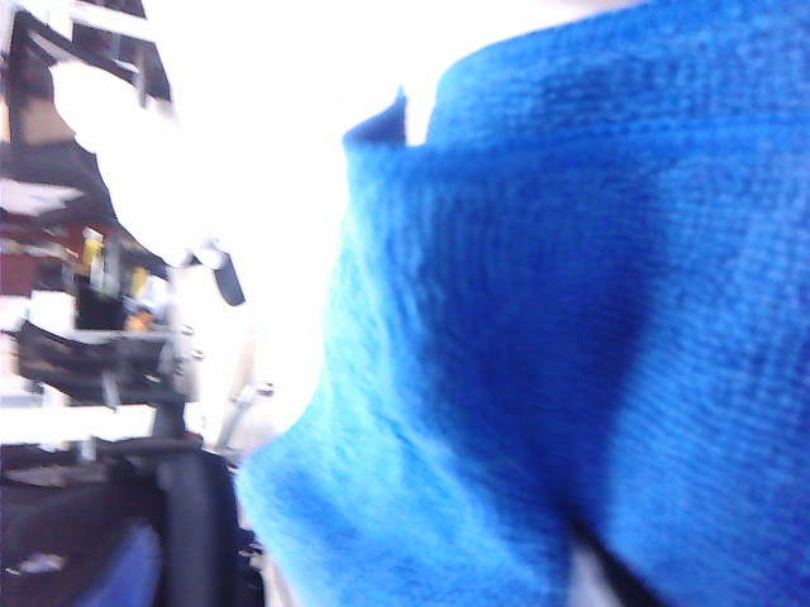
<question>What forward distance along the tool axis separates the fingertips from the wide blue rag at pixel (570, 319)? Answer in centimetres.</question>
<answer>2.1 centimetres</answer>
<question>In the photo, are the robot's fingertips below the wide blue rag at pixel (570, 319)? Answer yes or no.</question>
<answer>yes</answer>
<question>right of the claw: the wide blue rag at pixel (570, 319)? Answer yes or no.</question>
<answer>yes</answer>
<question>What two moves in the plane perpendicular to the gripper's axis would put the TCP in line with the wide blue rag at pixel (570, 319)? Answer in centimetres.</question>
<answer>right: 3.6 centimetres, up: 2.7 centimetres</answer>
